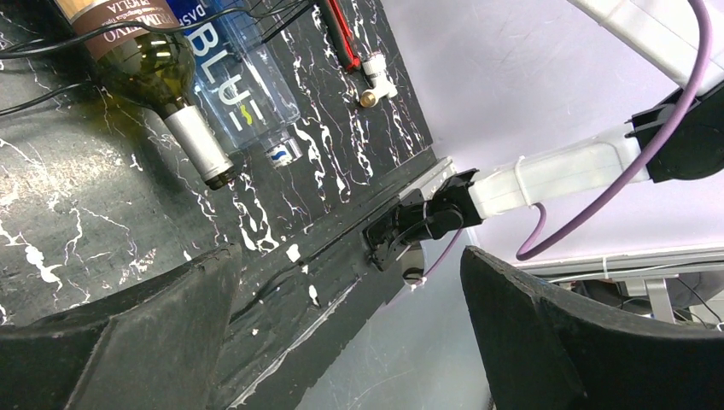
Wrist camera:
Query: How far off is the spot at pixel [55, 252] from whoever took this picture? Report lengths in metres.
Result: The camera sees the spot at pixel [55, 252] at a depth of 0.261m.
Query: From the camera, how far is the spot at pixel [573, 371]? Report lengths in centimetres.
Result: From the lens, the spot at pixel [573, 371] is about 7.4cm away.
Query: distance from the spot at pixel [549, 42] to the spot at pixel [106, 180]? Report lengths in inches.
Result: Between the spot at pixel [549, 42] and the spot at pixel [106, 180], the distance is 27.6in.
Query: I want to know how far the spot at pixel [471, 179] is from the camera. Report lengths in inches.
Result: Measured from the camera, the spot at pixel [471, 179] is 20.1in away.
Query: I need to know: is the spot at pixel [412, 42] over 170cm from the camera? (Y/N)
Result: N
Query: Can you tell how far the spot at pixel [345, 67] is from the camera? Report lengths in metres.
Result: In this image, the depth of the spot at pixel [345, 67] is roughly 0.591m.
